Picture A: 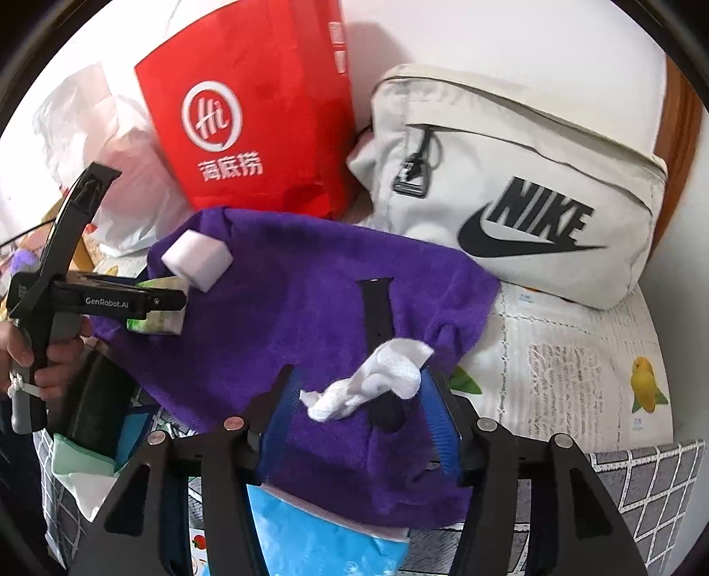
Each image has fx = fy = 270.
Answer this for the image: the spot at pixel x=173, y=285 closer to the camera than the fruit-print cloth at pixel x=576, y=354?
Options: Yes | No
No
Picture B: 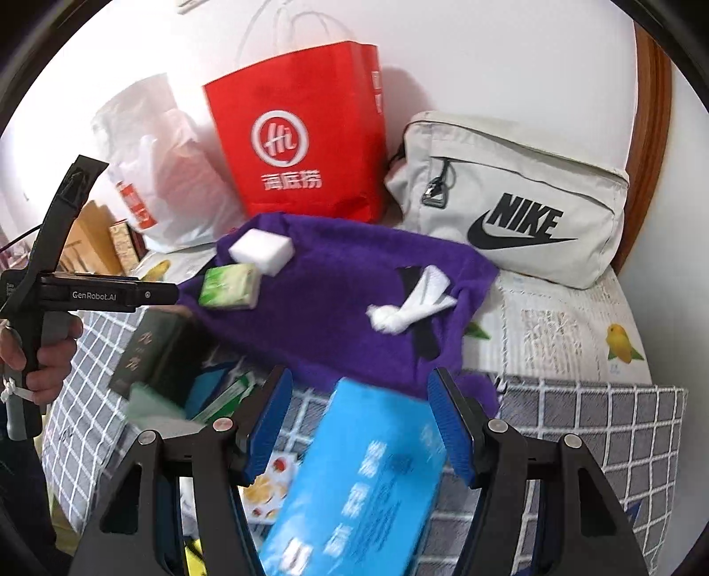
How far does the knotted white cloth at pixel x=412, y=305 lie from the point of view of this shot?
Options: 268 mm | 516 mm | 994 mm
268 mm
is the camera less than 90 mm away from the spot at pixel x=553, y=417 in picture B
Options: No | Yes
No
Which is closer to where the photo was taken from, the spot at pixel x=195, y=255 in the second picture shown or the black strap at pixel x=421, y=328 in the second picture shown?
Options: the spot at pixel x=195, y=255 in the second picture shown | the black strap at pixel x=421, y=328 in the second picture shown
the black strap at pixel x=421, y=328 in the second picture shown
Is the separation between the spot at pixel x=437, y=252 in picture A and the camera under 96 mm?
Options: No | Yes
No
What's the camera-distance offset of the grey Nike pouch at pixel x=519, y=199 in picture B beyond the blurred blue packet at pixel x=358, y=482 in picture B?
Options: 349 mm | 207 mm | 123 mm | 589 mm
123 mm
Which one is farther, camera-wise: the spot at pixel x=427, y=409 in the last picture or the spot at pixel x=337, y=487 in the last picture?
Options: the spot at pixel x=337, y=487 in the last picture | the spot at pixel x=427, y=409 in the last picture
the spot at pixel x=427, y=409 in the last picture
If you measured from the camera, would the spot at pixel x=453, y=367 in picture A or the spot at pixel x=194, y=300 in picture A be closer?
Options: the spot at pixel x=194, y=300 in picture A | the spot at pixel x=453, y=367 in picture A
the spot at pixel x=453, y=367 in picture A
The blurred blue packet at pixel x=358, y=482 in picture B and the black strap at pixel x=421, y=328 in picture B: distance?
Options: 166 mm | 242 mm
166 mm
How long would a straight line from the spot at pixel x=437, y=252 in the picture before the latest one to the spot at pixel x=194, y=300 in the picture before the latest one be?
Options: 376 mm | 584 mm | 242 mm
242 mm
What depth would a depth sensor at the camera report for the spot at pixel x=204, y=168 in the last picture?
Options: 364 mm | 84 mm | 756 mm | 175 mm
364 mm
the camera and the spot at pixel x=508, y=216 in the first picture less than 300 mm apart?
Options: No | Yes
Yes
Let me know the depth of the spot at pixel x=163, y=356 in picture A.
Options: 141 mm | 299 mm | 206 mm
206 mm
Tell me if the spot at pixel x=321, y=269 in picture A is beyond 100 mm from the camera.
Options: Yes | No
Yes
